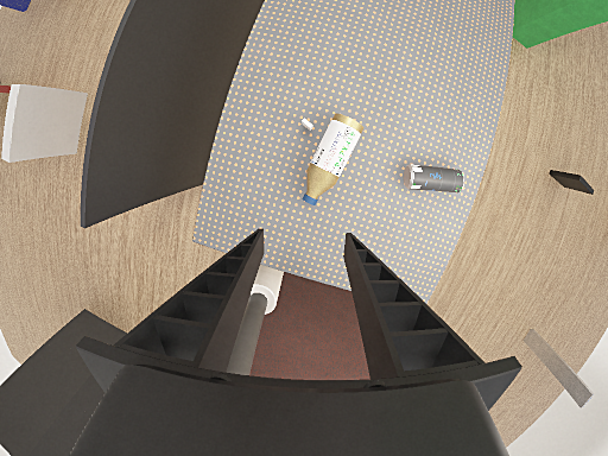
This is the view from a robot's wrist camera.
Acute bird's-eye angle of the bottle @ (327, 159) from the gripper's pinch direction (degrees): 67
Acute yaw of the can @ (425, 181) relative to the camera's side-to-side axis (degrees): 1
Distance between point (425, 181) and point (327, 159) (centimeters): 21.0
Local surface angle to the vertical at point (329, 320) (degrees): 0
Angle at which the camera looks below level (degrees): 74
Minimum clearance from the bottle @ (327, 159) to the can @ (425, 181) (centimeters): 12.0
